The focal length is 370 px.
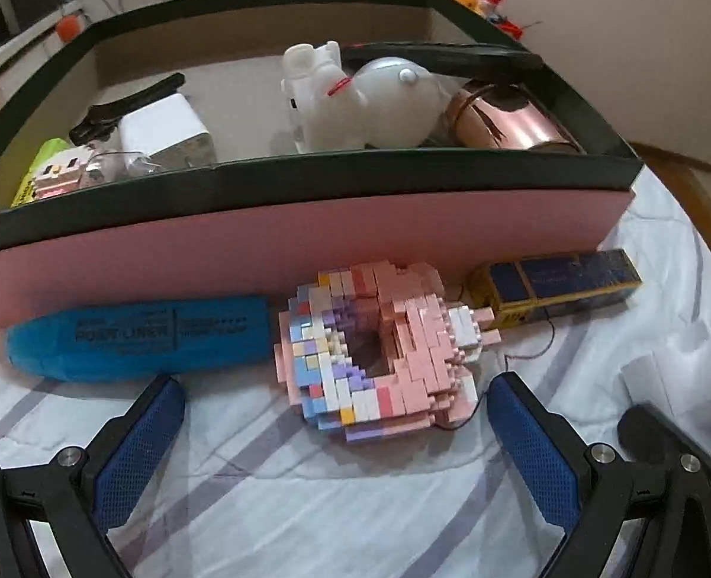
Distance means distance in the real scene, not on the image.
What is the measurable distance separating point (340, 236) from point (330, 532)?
0.082 meters

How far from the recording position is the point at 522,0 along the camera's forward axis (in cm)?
90.5

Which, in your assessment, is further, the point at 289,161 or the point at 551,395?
the point at 551,395

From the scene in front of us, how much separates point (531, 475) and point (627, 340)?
0.266 feet

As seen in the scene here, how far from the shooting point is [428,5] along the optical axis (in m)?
0.220

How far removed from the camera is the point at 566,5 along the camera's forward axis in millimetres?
898

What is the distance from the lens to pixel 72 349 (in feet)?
0.298

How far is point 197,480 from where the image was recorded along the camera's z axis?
8.8 cm

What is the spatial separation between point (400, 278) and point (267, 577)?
0.311 feet

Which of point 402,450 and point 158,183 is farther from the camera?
point 402,450

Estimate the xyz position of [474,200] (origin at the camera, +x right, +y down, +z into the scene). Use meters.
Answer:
(0.033, -0.024, 0.095)

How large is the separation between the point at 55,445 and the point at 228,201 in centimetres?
10.3

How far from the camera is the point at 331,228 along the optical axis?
94mm

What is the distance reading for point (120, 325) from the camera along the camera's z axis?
9.9 centimetres

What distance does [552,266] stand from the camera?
12.2 cm

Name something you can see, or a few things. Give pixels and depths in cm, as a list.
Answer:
- rose-gold cup (508, 118): 12.5 cm
- blue marker-shaped case (141, 338): 9.8 cm
- white cube (164, 134): 13.0 cm
- pink brick-built donut (372, 349): 11.2 cm

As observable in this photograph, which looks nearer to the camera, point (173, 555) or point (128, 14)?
point (173, 555)

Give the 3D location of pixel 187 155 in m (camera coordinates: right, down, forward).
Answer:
(-0.069, -0.055, 0.132)
